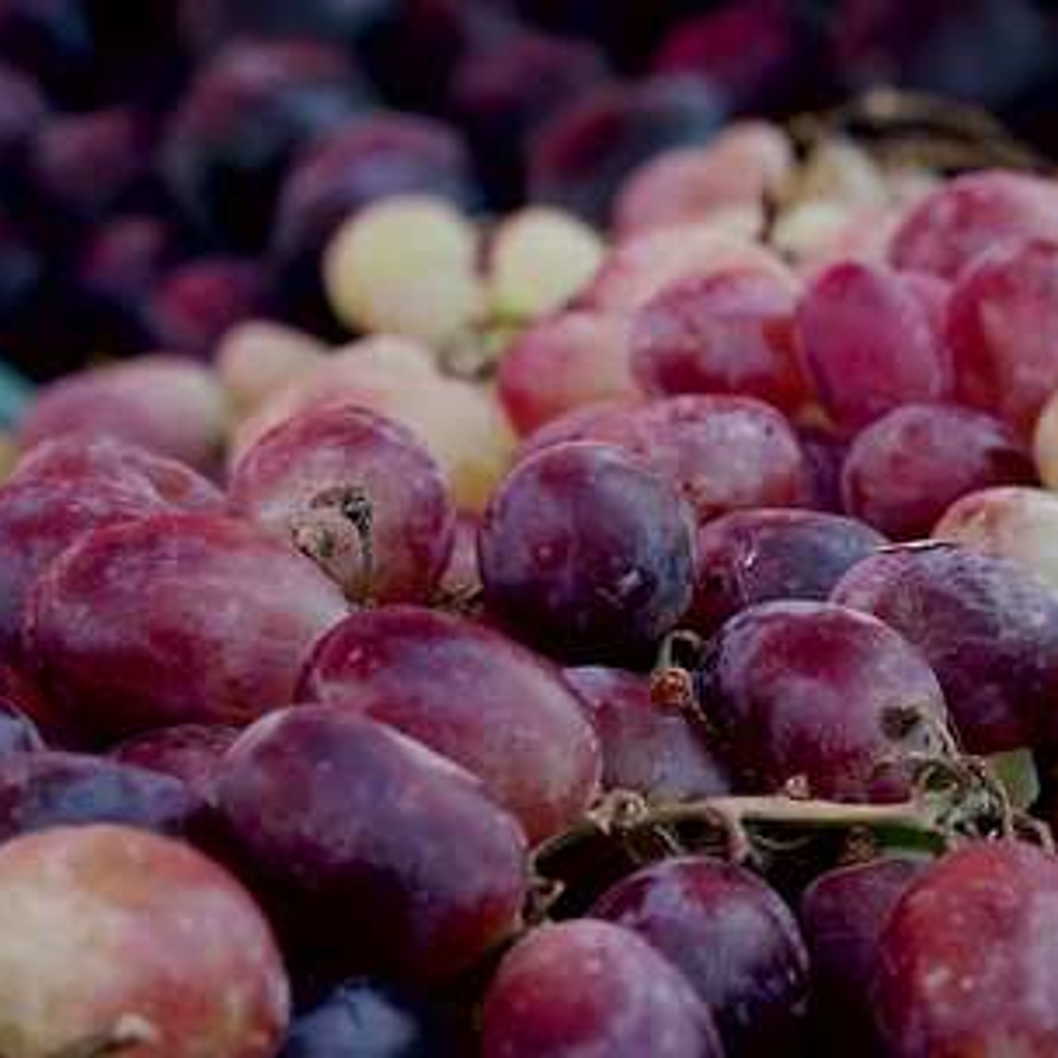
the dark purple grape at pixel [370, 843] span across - 1.7 cm.
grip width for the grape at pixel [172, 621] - 1.7 cm.
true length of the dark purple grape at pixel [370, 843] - 2.4 cm.
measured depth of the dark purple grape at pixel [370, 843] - 26.1 cm.
